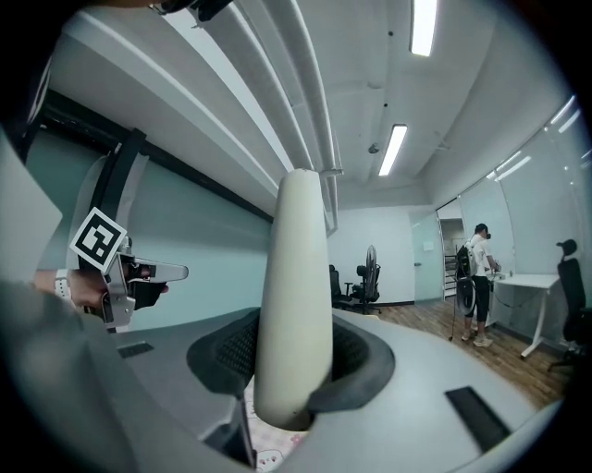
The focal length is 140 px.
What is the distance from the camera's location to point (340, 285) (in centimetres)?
315.6

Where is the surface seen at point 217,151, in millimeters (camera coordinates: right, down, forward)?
(-396, -453, 609)

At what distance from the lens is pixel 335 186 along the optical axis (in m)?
1.421

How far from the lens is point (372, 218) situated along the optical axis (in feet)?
10.398

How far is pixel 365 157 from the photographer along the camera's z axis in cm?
244.0

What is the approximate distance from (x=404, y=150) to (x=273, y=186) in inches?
114.70

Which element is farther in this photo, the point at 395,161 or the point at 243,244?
the point at 395,161

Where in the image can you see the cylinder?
(299, 297)

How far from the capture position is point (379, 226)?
3081 millimetres

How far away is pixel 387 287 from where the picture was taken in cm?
281.3

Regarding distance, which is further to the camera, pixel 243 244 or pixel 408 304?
pixel 408 304

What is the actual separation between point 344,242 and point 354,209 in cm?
89.4

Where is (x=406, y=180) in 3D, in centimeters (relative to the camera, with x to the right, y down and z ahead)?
(299.7, -152.7, 299.1)

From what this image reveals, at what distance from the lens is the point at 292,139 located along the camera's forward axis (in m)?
0.791

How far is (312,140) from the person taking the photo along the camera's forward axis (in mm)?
2053

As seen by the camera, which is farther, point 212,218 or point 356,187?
point 356,187

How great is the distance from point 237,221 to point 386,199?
352.9 centimetres

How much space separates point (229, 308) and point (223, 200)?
900 millimetres
